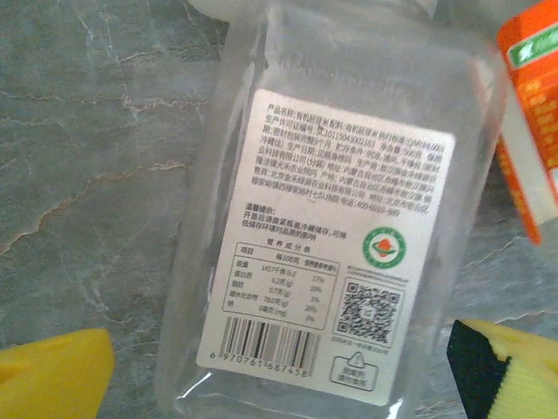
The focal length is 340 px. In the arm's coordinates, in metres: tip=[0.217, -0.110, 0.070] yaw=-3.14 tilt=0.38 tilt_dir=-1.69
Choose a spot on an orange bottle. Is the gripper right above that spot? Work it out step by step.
Orange bottle: pixel (532, 95)
Spot straight below the gripper: (273, 276)
Error right in the picture ≈ 0.081 m
Error up in the picture ≈ 0.068 m
Picture right, in the arm's axes = (cos(yaw), sin(yaw)) = (cos(-3.14), sin(-3.14)) = (-1.000, -0.002)
Picture up, in the arm's axes = (-sin(yaw), cos(yaw)) = (0.002, -1.000)
Move = error right × picture right + error up × picture up = 0.081 × (-1.000, -0.002) + 0.068 × (0.002, -1.000) = (-0.081, -0.068) m
New position = tip + move = (0.217, -0.110) + (-0.081, -0.068) = (0.136, -0.178) m
Distance to move = √((-0.081)² + (-0.068)²) = 0.106 m
Lined up (within 0.02 m)? 0.106 ≥ 0.02, so no
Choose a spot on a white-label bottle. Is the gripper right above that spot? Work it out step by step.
White-label bottle: pixel (349, 218)
Spot straight below the gripper: (273, 276)
Error right in the picture ≈ 0.027 m
Error up in the picture ≈ 0.029 m
Picture right, in the arm's axes = (cos(yaw), sin(yaw)) = (cos(-3.14), sin(-3.14)) = (-1.000, -0.002)
Picture up, in the arm's axes = (-sin(yaw), cos(yaw)) = (0.002, -1.000)
Move = error right × picture right + error up × picture up = 0.027 × (-1.000, -0.002) + 0.029 × (0.002, -1.000) = (-0.027, -0.029) m
New position = tip + move = (0.217, -0.110) + (-0.027, -0.029) = (0.190, -0.139) m
Distance to move = √((-0.027)² + (-0.029)²) = 0.040 m
Lined up (within 0.02 m)? 0.040 ≥ 0.02, so no
